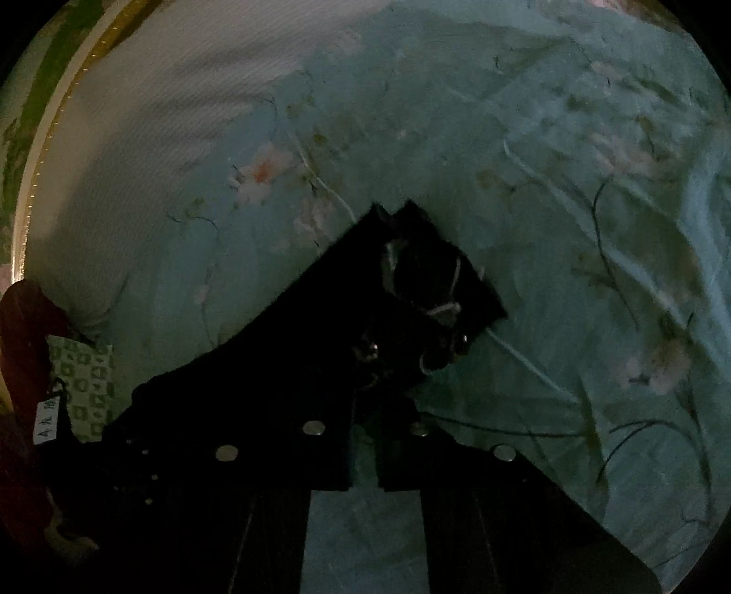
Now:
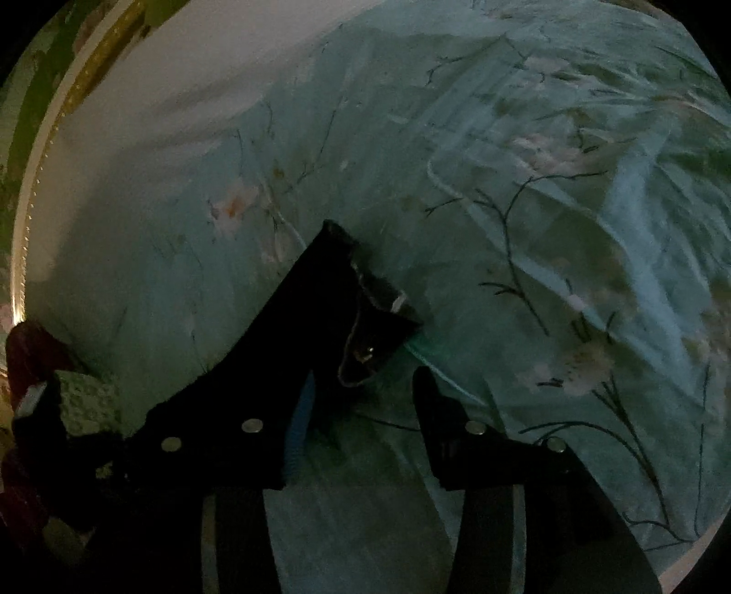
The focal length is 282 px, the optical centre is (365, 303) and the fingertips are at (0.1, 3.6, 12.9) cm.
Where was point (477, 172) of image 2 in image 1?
[558, 159]
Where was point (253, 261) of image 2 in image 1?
[284, 229]
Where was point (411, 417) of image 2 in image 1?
[489, 415]
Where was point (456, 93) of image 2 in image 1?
[525, 81]
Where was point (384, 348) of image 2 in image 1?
[468, 333]
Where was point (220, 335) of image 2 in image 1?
[238, 307]
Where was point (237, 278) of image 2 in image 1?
[263, 247]
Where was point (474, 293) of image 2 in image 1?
[565, 280]
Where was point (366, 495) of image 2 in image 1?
[418, 504]
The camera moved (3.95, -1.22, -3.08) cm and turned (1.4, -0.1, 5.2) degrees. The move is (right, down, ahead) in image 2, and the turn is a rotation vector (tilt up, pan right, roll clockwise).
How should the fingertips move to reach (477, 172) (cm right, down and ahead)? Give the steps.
Match in image 1: (558, 159)
Lens distortion: too large to triangulate
Depth by eye ≈ 16.4 cm
Right of the camera ≈ 7.6 cm
Down from the camera ≈ -8.7 cm
Offset = (right, down, depth) − fingertips = (7.6, -8.7, 16.4) − (0.1, 3.6, 12.9) = (7.5, -12.3, 3.5) cm
Between the fingers? no
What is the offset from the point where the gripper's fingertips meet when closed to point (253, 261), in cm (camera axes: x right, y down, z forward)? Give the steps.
Match in image 1: (284, 229)
Lens distortion: too large to triangulate
Depth by eye ≈ 27.4 cm
Right of the camera ≈ -11.6 cm
Down from the camera ≈ -4.3 cm
Offset = (right, down, depth) − fingertips = (-11.6, -4.3, 27.4) − (0.1, 3.6, 12.9) = (-11.7, -7.9, 14.5) cm
Between the fingers? no
